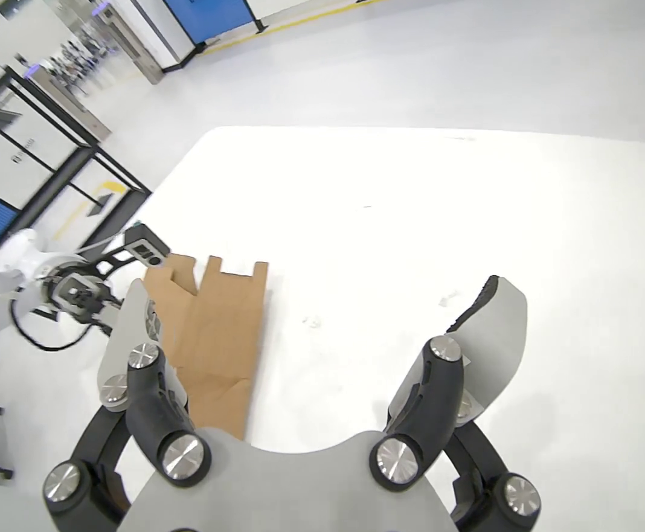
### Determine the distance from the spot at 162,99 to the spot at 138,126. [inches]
19.0in.

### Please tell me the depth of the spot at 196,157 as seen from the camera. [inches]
26.2in.

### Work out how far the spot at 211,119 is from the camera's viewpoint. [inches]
95.1in.

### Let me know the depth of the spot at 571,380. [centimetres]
21.8cm.

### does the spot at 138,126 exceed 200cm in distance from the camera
Yes.

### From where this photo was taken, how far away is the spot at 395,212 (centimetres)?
36.4cm.

